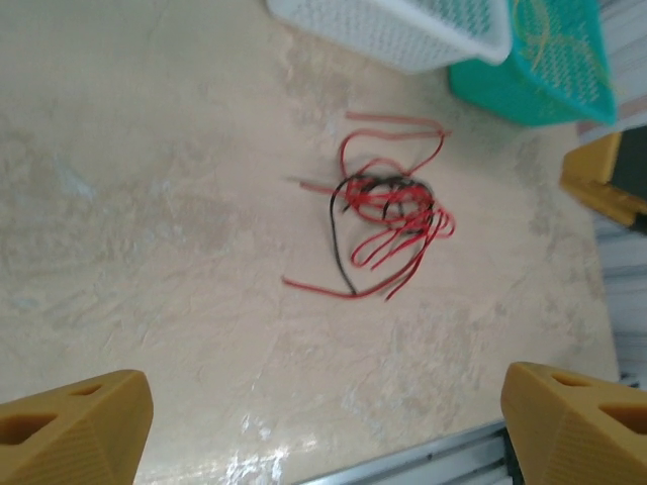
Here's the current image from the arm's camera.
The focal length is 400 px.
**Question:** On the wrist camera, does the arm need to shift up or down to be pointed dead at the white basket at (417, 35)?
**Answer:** up

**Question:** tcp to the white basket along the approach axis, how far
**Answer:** about 0.334 m

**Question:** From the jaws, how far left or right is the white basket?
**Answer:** right: 0.086 m

